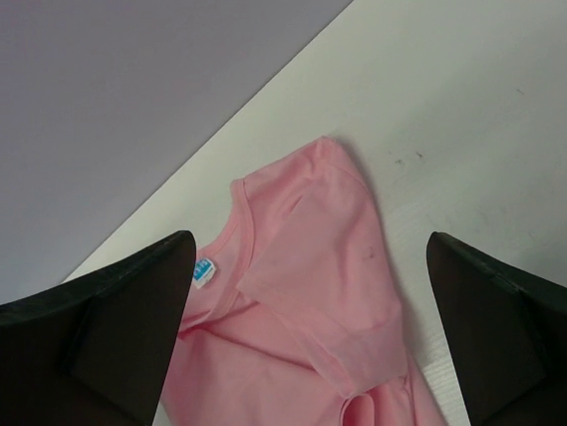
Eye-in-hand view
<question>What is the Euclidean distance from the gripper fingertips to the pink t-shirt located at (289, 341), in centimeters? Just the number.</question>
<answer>20.1</answer>
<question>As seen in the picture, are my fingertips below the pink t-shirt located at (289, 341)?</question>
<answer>no</answer>
